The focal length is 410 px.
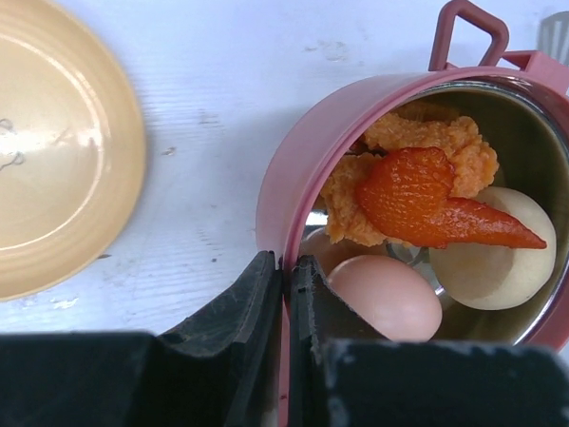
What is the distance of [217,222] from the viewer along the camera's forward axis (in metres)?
0.335

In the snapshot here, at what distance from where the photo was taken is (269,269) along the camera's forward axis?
0.121 m

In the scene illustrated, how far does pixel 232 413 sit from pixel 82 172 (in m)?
0.278

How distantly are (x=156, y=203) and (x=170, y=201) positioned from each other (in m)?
0.011

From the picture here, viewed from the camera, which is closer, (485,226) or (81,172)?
(485,226)

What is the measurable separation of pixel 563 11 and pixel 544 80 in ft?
1.269

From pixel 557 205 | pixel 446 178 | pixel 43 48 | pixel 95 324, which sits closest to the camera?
pixel 446 178

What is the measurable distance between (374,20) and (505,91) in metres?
0.235

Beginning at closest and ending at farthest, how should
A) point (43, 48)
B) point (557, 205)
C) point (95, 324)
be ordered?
point (557, 205), point (43, 48), point (95, 324)

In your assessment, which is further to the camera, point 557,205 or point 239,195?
point 239,195

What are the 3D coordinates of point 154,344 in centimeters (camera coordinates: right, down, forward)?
(-1.1, 1.1, 3.6)

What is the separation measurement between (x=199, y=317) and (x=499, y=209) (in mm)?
141

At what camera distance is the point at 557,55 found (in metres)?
0.404

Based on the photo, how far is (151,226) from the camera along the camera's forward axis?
1.047 ft

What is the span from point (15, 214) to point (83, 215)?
1.63 inches

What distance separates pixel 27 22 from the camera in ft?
0.865

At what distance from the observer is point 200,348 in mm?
69

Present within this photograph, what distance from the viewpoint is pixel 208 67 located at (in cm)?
31.4

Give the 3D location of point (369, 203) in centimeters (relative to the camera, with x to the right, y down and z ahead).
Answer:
(3.3, -0.4, 15.9)

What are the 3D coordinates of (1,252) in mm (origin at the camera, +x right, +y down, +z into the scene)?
(-193, 27, 287)

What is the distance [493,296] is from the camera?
175 mm

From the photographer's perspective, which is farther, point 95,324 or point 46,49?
point 95,324

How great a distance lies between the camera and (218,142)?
32.6cm
